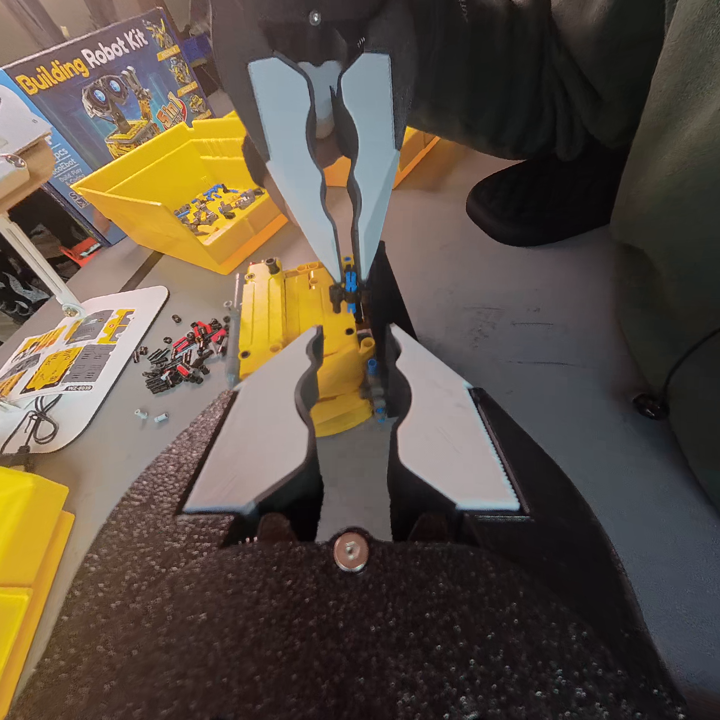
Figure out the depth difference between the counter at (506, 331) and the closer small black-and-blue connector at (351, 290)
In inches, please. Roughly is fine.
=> 3
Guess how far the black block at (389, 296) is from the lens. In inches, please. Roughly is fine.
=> 7
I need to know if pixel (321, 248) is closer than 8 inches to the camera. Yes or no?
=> Yes.
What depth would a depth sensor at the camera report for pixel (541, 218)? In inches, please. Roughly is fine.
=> 11
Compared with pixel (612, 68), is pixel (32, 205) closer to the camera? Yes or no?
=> No.
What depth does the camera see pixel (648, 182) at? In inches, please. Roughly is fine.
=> 7
